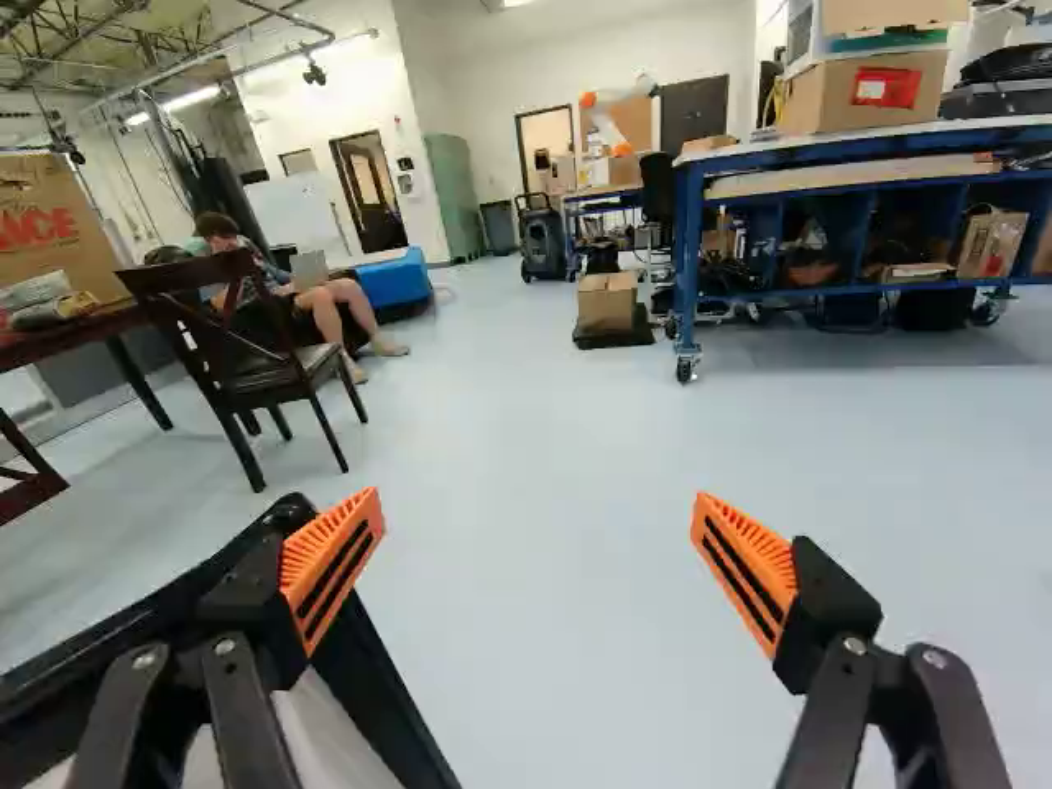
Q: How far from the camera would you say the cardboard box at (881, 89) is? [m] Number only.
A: 1.33
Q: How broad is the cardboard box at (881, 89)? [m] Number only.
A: 0.23
